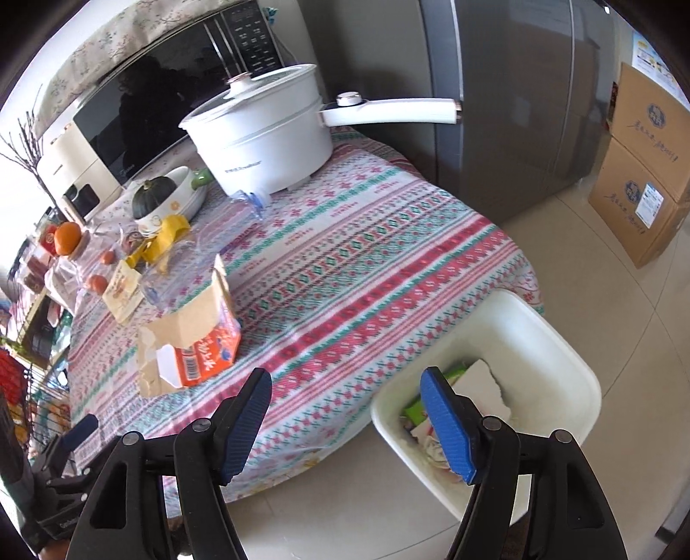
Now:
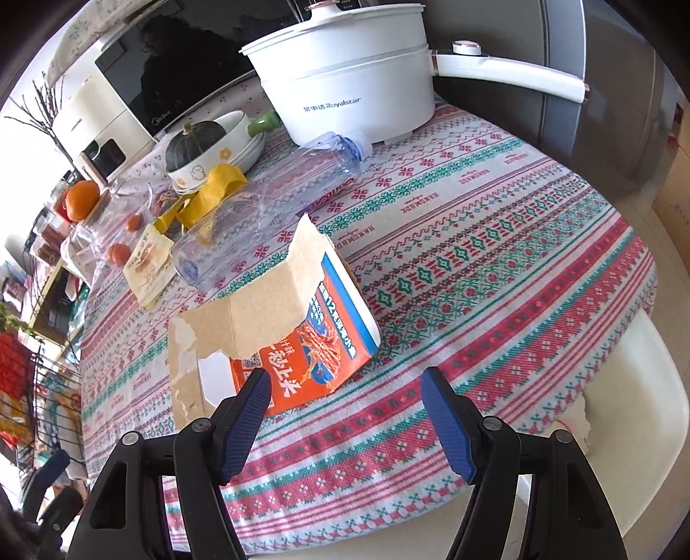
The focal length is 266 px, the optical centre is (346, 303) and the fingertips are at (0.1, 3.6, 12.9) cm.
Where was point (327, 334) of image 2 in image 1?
[228, 329]
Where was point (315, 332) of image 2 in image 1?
[224, 328]
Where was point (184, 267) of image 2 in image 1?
[148, 293]
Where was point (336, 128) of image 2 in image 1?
[249, 183]
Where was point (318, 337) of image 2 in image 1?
[225, 332]
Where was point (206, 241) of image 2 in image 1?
[163, 273]
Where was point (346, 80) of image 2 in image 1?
[250, 148]
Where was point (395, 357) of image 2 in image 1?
[267, 340]
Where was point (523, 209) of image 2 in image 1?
[375, 229]
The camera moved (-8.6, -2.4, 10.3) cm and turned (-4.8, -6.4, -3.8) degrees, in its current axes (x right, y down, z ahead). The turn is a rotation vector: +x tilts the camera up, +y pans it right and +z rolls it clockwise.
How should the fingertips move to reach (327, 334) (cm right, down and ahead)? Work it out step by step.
In image 1: (228, 329)
Lens distortion: too large to triangulate
Depth by eye ≈ 16.9 cm
Right of the camera = (x - centre x) × depth / focal length = (327 - 346) × 16.9 / 266 = -1.2 cm
Down from the camera = (y - centre y) × depth / focal length = (334 - 303) × 16.9 / 266 = 2.0 cm
From the fingertips = (right, down, depth) - fingertips = (-1.2, 2.0, 16.9) - (0.1, 3.6, 12.9) = (-1.3, -1.6, 4.0) cm
Between the fingers? no
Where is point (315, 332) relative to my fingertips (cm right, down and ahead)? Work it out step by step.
In image 1: (224, 328)
Lens distortion: too large to triangulate
Depth by eye ≈ 18.6 cm
Right of the camera = (x - centre x) × depth / focal length = (315 - 346) × 18.6 / 266 = -2.2 cm
Down from the camera = (y - centre y) × depth / focal length = (332 - 303) × 18.6 / 266 = 2.0 cm
From the fingertips = (right, down, depth) - fingertips = (-2.2, 2.0, 18.6) - (0.1, 3.6, 12.9) = (-2.3, -1.6, 5.7) cm
Between the fingers? no
